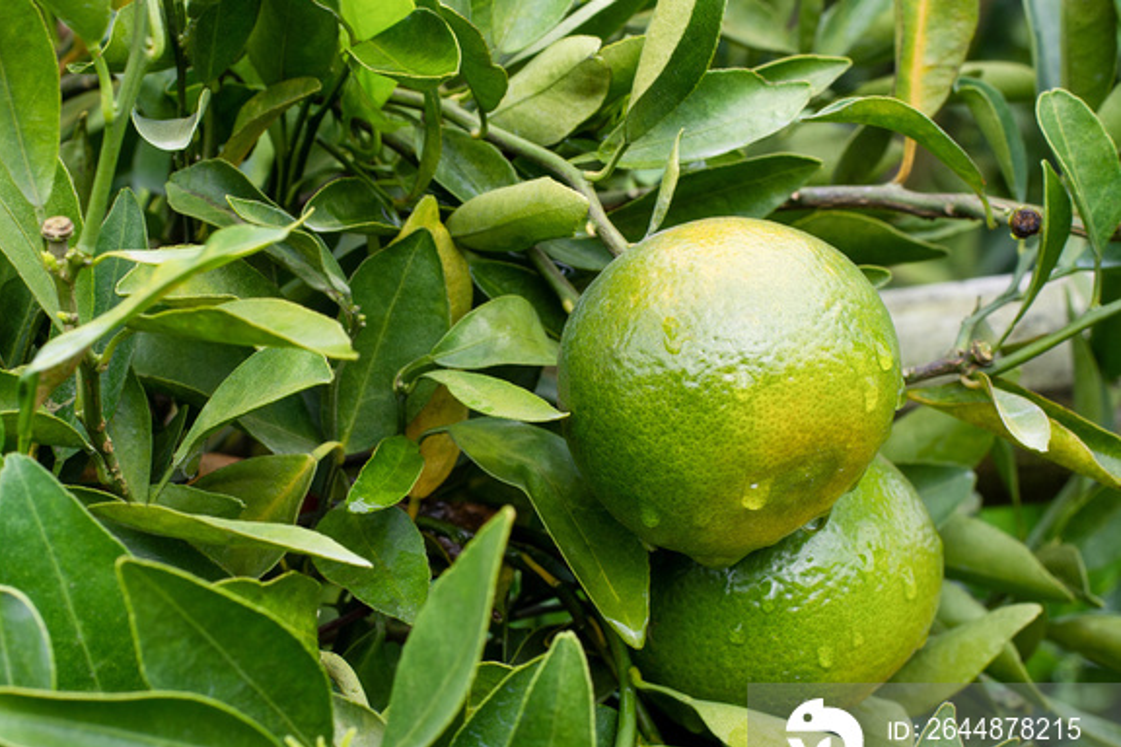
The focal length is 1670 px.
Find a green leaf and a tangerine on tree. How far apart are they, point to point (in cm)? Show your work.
Green leaf: at (133, 738), depth ≈ 25.2 cm
Tangerine on tree: at (726, 386), depth ≈ 32.3 cm
Offset in the image plane ≈ 11.6 cm
Depth offset = 32.3 - 25.2 = 7.1 cm
Total distance = sqrt(offset in the image plane^2 + depth offset^2) = sqrt(11.6^2 + 7.1^2) = 13.6 cm
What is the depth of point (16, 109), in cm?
30.0
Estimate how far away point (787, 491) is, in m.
0.334
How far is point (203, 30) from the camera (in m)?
0.353
